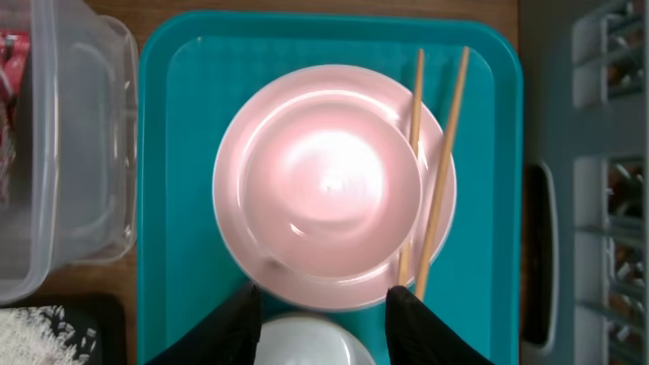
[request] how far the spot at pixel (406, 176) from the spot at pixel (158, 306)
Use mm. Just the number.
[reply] 219
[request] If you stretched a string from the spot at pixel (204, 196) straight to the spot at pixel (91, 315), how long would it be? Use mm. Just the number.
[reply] 127
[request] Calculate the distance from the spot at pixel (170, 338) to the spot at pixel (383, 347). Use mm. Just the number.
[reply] 174
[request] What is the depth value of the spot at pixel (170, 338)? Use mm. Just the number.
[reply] 264
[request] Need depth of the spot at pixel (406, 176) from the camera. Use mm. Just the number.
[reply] 253
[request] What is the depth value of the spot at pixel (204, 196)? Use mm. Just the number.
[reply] 264
